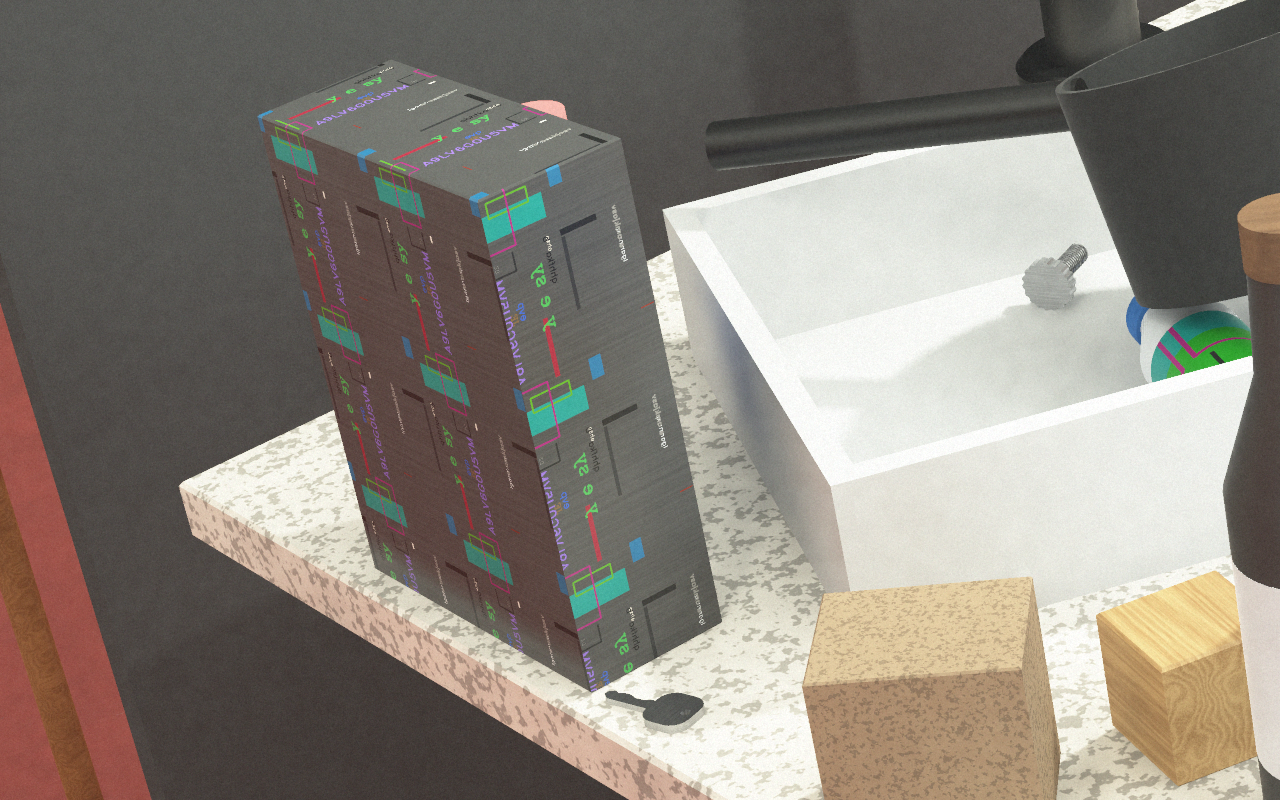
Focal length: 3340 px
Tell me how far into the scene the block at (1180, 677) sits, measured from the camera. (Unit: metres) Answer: 1.1
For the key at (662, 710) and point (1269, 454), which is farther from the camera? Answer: key at (662, 710)
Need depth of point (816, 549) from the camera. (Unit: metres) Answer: 1.3
